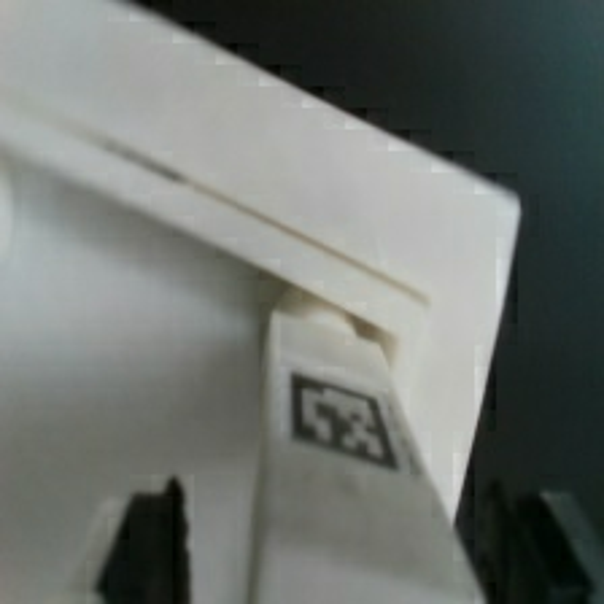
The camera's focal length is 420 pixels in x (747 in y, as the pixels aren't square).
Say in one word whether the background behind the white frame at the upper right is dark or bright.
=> dark
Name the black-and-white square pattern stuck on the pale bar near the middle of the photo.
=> a fiducial marker
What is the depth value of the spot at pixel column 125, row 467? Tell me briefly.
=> Roughly 147 mm from the viewpoint.
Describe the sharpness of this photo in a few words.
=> blurry and low resolution
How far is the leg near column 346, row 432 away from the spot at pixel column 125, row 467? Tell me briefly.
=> Roughly 102 mm in a straight line.
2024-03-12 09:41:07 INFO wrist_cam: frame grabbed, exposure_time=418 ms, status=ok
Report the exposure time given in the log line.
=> 418 ms
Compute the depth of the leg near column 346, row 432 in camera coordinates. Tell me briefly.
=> Around 76 mm.
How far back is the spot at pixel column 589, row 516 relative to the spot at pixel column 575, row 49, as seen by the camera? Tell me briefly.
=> By about 24 mm.
